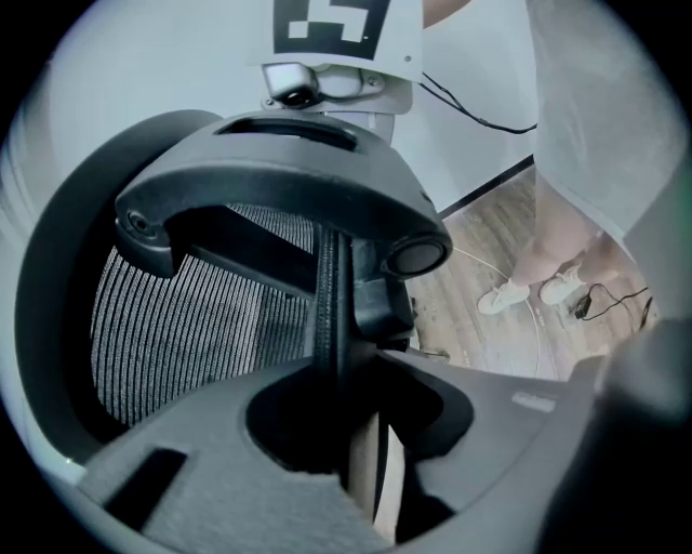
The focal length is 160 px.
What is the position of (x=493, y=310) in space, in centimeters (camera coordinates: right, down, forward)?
(72.3, 17.4, 64.5)

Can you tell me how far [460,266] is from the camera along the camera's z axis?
32.91 inches

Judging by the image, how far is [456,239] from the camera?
885 millimetres

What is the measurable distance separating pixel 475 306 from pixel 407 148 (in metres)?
0.848

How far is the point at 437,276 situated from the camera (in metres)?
0.923

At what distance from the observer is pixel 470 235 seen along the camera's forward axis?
2.706 ft

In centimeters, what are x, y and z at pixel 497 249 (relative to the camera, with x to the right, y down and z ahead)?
(81.0, -13.9, 69.5)

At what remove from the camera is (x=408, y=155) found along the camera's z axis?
63.8cm

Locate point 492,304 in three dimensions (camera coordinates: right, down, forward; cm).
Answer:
(72.4, 14.8, 65.5)

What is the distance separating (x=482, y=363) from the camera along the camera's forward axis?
0.604 metres

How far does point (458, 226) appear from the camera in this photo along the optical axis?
2.932 ft

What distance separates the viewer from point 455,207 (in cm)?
89.1

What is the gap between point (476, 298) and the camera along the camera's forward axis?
72.7 centimetres
